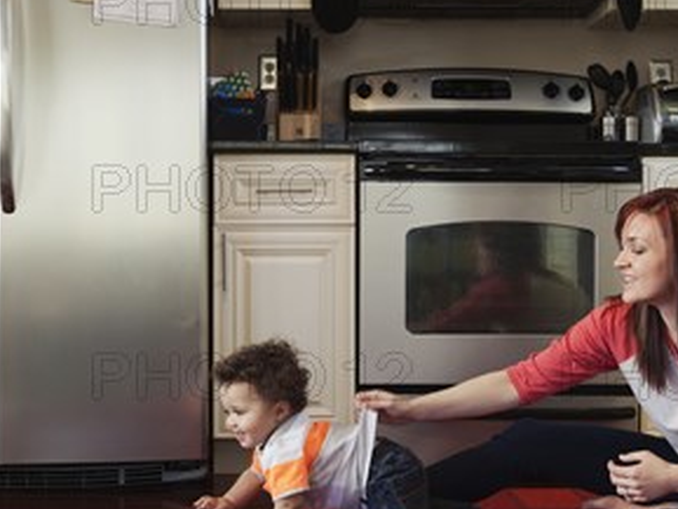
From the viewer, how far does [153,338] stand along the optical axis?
3.21 m

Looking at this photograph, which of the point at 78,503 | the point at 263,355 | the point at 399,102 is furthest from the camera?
the point at 399,102

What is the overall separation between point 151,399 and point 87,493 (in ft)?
0.91

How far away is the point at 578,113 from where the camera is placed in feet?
11.9

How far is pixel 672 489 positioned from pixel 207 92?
1571 mm

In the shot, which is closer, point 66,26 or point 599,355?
point 599,355

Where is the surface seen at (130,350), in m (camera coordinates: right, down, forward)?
(-0.51, 0.24, 3.20)

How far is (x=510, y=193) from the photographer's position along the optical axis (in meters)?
3.35

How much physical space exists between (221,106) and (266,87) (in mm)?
242

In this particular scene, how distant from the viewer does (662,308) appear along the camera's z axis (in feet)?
7.97

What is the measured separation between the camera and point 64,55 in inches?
125

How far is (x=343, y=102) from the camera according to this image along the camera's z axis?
379cm

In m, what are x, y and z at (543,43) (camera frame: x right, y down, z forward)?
(0.61, -0.63, 3.91)

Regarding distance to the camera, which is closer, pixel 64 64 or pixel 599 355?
pixel 599 355

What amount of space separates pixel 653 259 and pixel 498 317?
1036 mm

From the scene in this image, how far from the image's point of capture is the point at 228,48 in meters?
3.88

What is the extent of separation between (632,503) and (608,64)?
5.70 feet

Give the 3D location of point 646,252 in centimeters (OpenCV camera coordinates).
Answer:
(56, 0, 237)

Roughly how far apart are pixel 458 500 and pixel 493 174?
98 centimetres

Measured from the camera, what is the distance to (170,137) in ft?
10.6

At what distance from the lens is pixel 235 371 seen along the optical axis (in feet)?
7.68

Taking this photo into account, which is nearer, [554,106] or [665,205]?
[665,205]

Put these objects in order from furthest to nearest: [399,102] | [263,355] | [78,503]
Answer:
[399,102], [78,503], [263,355]
